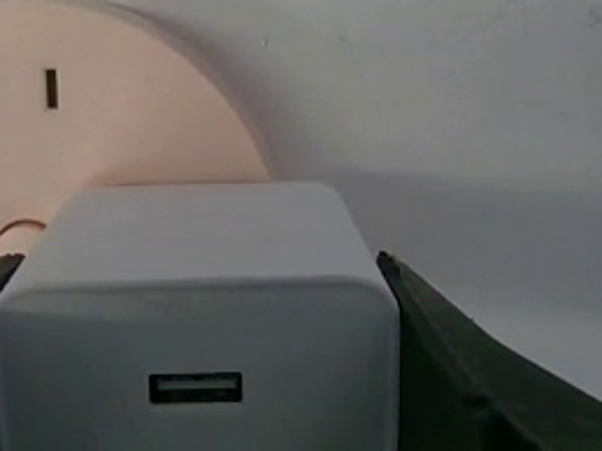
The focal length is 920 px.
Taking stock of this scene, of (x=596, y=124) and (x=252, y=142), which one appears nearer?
(x=252, y=142)

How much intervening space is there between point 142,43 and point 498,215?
89 millimetres

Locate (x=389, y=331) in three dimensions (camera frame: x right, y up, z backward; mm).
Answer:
(11, -13, -118)

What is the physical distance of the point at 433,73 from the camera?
0.198 m

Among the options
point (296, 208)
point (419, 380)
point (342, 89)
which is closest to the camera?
point (419, 380)

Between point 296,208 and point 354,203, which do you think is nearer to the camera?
point 296,208

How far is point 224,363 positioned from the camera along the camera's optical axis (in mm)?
116

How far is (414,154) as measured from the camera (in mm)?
202

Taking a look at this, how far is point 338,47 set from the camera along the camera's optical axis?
0.643ft

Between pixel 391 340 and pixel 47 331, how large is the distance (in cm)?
4.3

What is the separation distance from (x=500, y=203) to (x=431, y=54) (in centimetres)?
3.6

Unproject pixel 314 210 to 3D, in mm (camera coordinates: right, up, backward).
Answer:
(2, 3, -150)

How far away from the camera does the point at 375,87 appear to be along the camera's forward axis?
0.651 feet

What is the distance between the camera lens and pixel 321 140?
20.1 cm

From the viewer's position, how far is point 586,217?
207 millimetres

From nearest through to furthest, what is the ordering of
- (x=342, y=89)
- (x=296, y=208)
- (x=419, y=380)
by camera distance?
(x=419, y=380)
(x=296, y=208)
(x=342, y=89)

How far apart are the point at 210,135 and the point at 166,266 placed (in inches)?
2.16

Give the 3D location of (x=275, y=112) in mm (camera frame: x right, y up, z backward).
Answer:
(-6, 25, -199)

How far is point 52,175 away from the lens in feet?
0.561

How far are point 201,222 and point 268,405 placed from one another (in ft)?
0.118

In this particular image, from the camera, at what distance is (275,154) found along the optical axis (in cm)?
20.1

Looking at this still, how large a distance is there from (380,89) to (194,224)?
0.073 metres

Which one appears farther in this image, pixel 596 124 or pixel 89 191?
pixel 596 124
